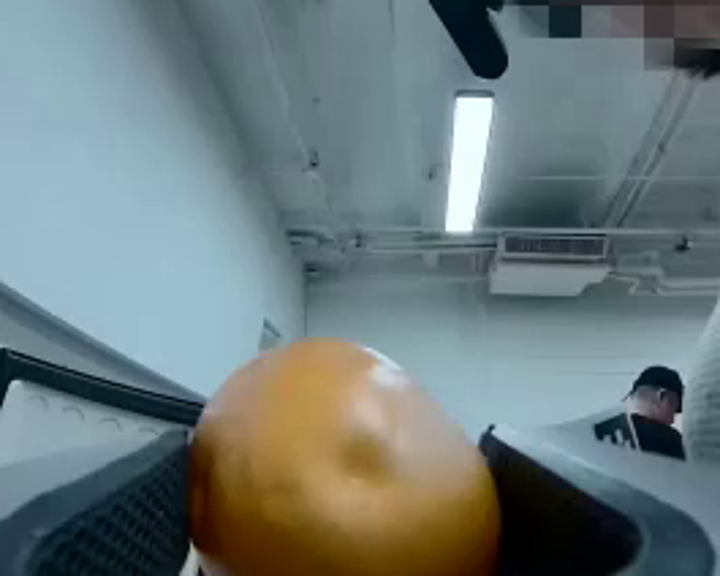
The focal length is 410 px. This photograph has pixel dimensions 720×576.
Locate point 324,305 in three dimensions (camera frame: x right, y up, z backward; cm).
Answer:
(-34.4, -17.8, -402.1)

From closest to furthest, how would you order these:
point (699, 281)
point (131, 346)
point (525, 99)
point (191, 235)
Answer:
point (131, 346) < point (191, 235) < point (525, 99) < point (699, 281)

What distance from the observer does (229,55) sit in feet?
6.670

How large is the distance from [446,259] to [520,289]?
815 mm

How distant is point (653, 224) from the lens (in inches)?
133.76

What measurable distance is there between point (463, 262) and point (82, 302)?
11.102 feet

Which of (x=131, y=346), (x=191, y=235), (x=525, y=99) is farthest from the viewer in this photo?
(x=525, y=99)

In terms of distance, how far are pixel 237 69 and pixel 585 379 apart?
3.775 m

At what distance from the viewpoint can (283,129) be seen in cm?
253.0

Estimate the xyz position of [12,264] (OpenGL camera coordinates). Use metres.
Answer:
(-1.114, 0.040, -1.070)

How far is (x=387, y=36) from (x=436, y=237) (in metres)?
1.893

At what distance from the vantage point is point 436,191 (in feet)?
10.341

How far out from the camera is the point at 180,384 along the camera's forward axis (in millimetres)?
2091

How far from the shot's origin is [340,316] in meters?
3.963

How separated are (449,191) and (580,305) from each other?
220.3 centimetres

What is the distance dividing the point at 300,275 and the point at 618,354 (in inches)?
122.70

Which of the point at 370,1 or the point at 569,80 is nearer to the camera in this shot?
the point at 370,1

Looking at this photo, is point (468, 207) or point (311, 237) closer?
point (468, 207)

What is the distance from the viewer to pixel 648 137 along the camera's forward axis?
2.516 meters

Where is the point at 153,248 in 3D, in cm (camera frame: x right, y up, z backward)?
(-97.9, 17.0, -180.5)

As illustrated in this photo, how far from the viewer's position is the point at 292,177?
2.957 meters

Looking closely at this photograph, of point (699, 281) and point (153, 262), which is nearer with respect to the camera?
point (153, 262)

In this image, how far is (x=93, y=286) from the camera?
1.444 meters
